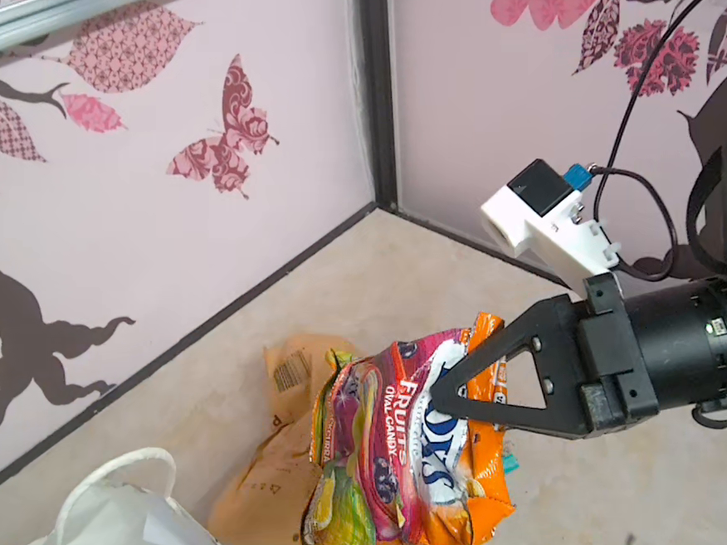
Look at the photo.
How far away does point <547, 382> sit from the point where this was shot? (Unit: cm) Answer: approximately 29.2 centimeters
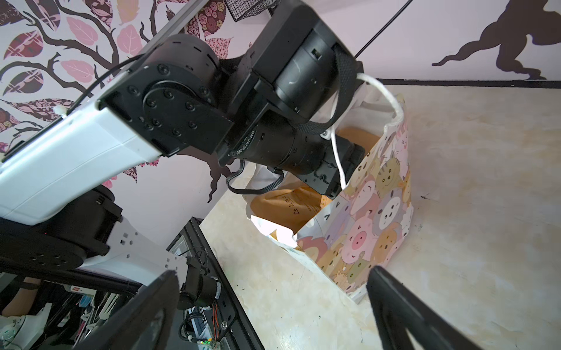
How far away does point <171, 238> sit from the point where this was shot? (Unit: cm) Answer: approximately 75.0 centimeters
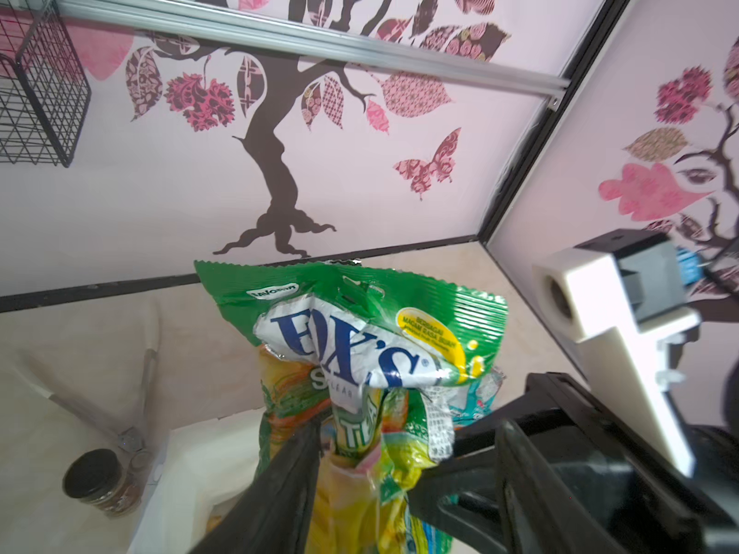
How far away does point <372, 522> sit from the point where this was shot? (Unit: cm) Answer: approximately 11.5 centimeters
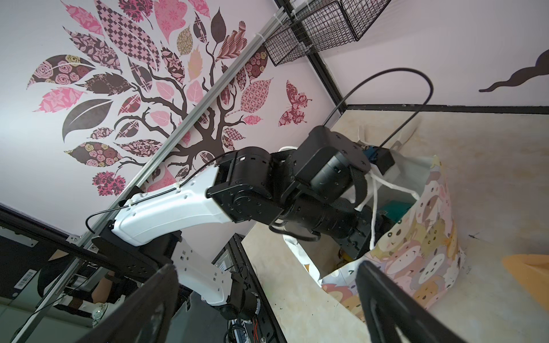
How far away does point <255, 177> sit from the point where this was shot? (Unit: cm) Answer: approximately 22.1 centimeters
